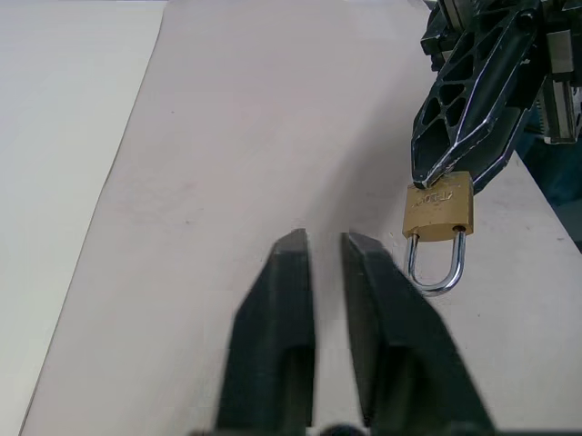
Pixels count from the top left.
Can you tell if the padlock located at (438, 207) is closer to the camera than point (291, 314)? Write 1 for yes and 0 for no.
0

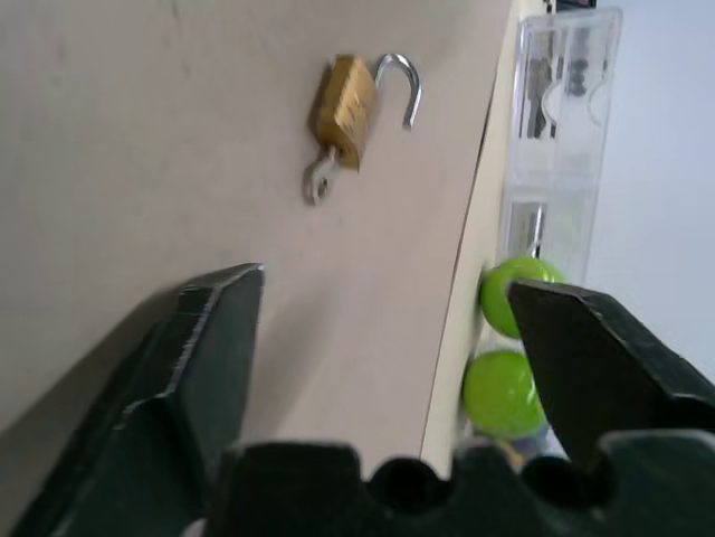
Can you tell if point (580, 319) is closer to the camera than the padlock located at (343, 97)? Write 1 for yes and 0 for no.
1

